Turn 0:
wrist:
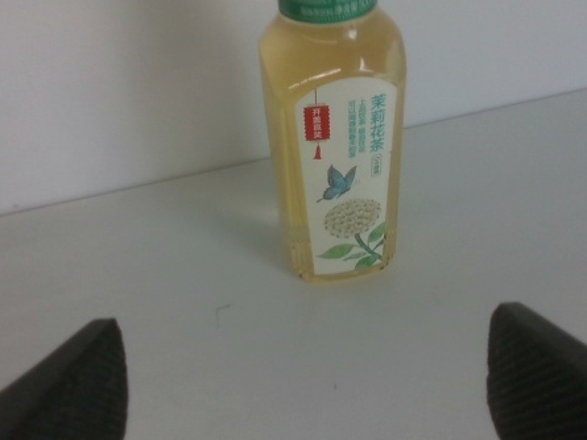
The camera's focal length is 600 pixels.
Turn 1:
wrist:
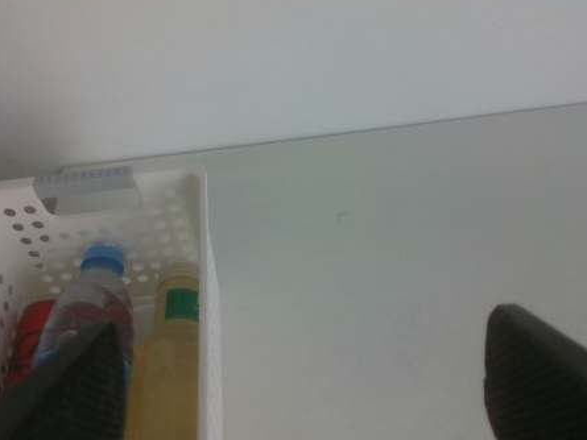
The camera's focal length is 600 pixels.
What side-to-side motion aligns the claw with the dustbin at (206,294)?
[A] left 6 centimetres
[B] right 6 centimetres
A
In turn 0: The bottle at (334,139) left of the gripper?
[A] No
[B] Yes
A
